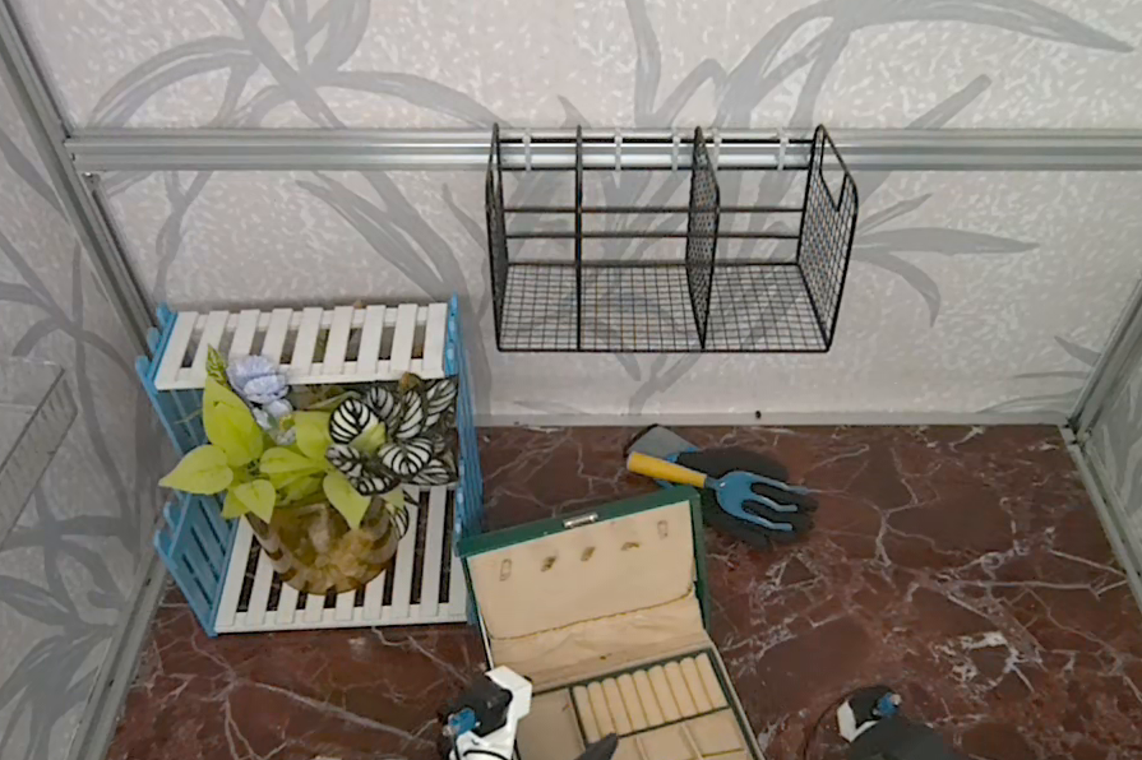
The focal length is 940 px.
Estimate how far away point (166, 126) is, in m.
0.955
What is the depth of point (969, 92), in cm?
94.4
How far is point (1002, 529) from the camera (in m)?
1.127
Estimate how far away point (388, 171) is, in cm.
100.9
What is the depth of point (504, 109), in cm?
95.4
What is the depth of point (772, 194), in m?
1.024
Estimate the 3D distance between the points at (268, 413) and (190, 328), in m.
0.148
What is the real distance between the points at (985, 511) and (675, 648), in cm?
45.9
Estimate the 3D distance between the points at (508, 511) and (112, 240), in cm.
53.2
